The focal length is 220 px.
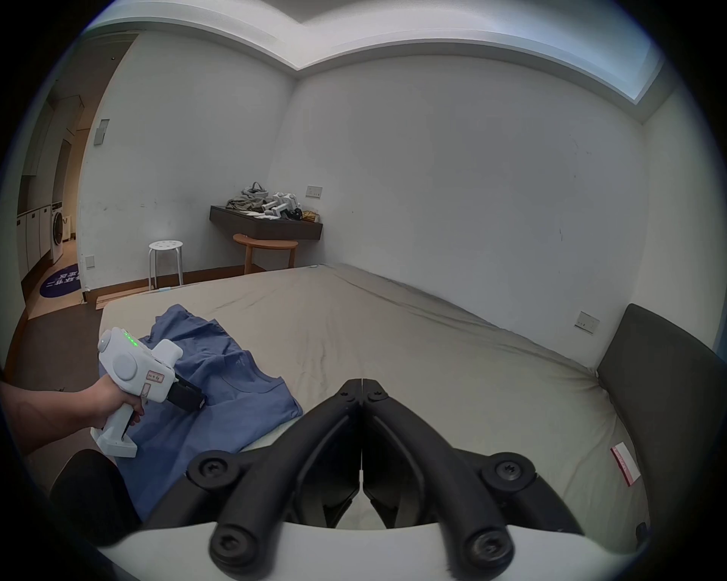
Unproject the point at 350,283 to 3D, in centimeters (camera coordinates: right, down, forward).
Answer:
(-7.3, -4.2, 121.6)

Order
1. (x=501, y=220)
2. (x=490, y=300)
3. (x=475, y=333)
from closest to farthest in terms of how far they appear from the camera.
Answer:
(x=475, y=333)
(x=501, y=220)
(x=490, y=300)

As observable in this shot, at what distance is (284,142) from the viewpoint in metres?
1.76

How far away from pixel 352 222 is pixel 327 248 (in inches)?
12.19

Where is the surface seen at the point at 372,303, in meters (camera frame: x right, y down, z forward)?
(0.044, 0.060, 1.021)

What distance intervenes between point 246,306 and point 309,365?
359 mm

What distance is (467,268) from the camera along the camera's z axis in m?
1.19

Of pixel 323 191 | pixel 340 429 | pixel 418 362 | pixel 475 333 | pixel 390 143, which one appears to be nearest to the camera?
pixel 340 429

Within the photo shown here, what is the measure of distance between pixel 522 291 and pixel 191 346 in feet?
4.95

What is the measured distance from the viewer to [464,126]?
995 millimetres

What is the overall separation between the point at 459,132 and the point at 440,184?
1.283ft

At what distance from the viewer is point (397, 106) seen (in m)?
1.17

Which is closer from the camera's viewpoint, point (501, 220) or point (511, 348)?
point (511, 348)

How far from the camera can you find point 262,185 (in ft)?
6.39

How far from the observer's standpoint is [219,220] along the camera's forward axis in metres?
1.52

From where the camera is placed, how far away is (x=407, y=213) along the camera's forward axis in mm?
1315

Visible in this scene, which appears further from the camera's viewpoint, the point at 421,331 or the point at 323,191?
the point at 323,191

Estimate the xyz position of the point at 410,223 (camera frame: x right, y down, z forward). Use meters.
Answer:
(0.303, -0.434, 1.321)

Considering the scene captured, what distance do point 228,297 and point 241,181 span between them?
1656 mm

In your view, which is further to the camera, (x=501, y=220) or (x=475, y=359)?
(x=501, y=220)

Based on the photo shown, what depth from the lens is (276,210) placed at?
135.9 centimetres

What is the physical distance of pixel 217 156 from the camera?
140.3cm

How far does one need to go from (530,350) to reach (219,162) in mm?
2740
